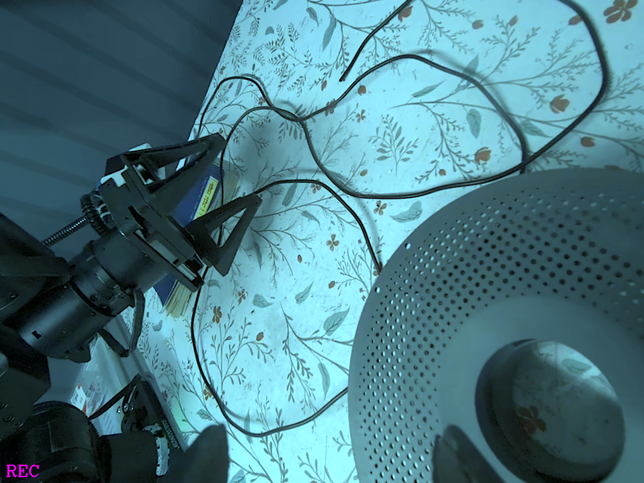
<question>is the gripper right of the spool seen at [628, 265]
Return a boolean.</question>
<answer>false</answer>
